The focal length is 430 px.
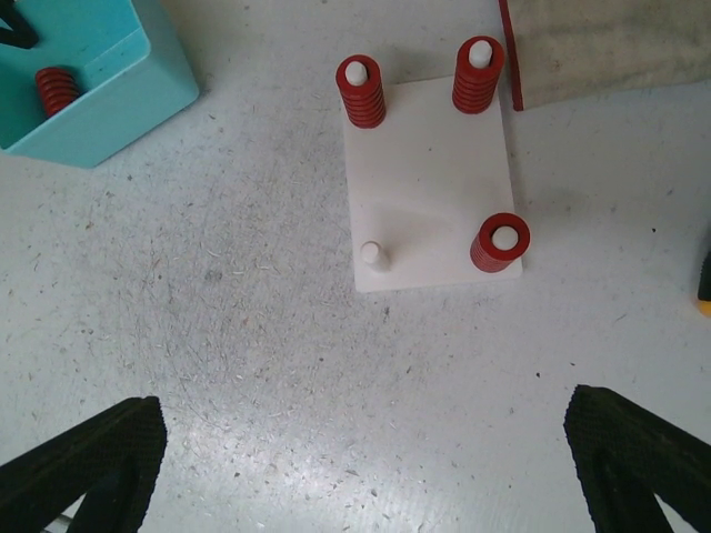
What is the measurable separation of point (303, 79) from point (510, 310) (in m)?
0.251

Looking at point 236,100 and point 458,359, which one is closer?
point 458,359

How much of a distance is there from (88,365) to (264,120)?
0.255m

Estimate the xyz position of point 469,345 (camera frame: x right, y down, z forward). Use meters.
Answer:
(0.086, 0.060, 0.316)

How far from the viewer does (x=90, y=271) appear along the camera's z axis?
37.1cm

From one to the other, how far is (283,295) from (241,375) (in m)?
0.071

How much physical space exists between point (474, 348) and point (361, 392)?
0.090 m

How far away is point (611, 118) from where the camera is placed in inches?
12.65

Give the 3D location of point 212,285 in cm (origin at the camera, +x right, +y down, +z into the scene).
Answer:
(-11.4, 1.7, 35.3)

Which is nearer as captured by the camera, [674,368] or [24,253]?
[674,368]

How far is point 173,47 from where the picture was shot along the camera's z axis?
341mm

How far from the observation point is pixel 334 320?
0.334 metres

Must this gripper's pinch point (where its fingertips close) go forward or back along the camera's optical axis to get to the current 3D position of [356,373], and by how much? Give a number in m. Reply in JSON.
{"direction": "forward", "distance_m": 0.231}

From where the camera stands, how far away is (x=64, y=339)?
36.7cm

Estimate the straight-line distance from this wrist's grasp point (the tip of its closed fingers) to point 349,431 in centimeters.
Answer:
24.4

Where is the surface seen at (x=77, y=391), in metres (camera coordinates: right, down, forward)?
(-0.231, 0.107, 0.359)

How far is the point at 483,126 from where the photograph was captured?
0.321 meters

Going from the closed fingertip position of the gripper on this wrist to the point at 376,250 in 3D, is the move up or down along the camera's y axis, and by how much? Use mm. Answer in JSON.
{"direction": "up", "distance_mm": 42}

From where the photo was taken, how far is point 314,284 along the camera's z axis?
1.116 ft

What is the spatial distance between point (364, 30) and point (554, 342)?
0.292 m

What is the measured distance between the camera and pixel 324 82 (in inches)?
14.20

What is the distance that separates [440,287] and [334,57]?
0.211 m

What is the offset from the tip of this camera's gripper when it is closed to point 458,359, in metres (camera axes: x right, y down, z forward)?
(0.077, 0.036, 0.221)

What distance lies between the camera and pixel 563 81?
315 millimetres

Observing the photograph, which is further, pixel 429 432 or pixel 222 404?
pixel 222 404
